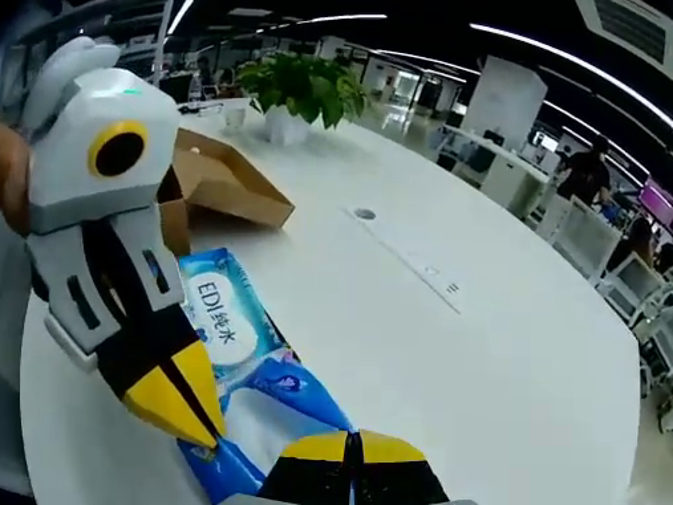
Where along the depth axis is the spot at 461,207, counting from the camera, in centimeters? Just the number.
69.6
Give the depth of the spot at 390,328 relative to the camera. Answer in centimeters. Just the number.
31.2
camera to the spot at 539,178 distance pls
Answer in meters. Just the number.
2.403
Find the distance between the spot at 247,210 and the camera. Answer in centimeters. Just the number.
34.8
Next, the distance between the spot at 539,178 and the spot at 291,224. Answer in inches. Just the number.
121.6
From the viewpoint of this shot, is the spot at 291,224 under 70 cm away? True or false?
True
